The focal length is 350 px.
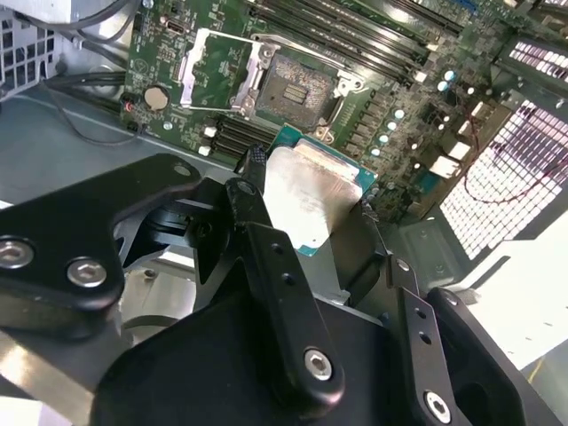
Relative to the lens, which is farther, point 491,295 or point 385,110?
point 385,110

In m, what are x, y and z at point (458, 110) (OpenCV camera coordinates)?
(0.157, -0.090, 0.311)

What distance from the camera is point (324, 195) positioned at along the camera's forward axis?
0.473ft

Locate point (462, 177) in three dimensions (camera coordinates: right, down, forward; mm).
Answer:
(162, -30, 314)

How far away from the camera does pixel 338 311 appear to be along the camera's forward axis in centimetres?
8.5

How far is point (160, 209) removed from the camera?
0.099 meters

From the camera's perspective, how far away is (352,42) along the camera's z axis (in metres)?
0.284

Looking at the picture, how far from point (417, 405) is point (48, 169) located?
0.283 metres

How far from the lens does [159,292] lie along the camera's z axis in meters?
0.403

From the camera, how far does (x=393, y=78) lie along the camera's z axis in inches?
11.80

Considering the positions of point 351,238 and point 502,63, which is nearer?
point 351,238

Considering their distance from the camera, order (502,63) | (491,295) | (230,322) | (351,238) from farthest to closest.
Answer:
1. (502,63)
2. (491,295)
3. (351,238)
4. (230,322)

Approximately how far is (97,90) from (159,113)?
6.5 cm

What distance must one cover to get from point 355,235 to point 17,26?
280mm

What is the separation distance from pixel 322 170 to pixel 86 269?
0.317 ft

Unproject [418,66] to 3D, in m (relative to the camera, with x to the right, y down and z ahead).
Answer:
(0.111, -0.119, 0.286)

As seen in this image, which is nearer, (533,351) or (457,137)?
(457,137)

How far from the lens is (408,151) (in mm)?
340

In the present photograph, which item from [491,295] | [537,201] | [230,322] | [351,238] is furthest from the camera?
[491,295]

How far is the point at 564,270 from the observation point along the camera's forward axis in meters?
0.432

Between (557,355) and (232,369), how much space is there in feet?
2.198

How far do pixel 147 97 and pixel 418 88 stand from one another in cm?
23.2

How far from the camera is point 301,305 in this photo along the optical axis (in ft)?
0.236
